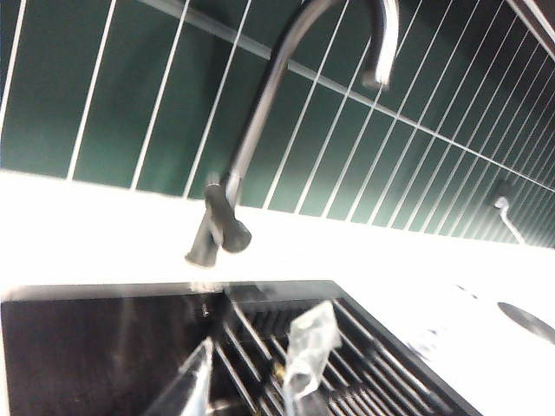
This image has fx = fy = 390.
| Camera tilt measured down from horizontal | 17 degrees |
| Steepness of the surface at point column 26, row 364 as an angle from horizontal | 88 degrees |
